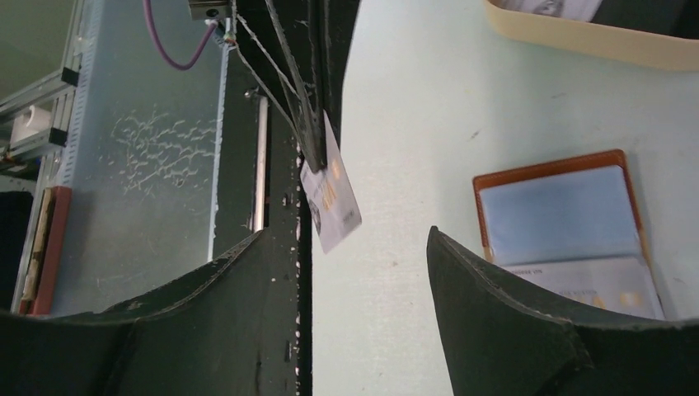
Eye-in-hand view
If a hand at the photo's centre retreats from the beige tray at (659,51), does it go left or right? Left
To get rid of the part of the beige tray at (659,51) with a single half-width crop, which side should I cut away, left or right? Right
